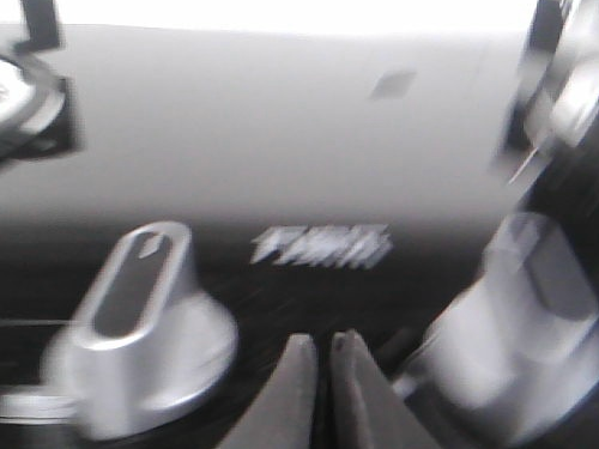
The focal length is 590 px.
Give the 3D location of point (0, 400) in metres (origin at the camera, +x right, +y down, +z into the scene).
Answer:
(-0.080, 0.047, 0.166)

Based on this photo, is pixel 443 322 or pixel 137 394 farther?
pixel 443 322

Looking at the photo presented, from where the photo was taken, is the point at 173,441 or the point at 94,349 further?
the point at 173,441

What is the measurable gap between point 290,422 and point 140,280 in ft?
0.239

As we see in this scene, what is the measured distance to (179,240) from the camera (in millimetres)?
158

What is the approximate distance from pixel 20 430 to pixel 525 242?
0.478 ft

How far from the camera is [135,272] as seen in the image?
145mm

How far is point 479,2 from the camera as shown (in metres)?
0.547

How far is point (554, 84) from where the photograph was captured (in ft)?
1.136

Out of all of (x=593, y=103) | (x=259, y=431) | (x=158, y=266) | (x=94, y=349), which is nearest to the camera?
(x=259, y=431)

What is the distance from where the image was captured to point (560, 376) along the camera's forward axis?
141mm

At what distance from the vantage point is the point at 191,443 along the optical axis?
15.7 centimetres

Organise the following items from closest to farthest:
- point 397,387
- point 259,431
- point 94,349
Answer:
point 259,431, point 94,349, point 397,387

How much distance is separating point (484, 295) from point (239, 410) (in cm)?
7.4

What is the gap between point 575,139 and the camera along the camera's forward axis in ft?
1.009

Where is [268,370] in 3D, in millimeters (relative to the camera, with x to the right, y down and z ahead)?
(-9, 44, 180)

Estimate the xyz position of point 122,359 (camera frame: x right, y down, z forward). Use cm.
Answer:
(-3.7, 2.9, 12.8)

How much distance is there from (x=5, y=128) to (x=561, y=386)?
262 millimetres

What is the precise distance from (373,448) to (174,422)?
3.65 inches

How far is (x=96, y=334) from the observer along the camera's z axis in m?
0.128

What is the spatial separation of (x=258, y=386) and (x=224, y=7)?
17.35 inches

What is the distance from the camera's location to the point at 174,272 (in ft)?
0.484
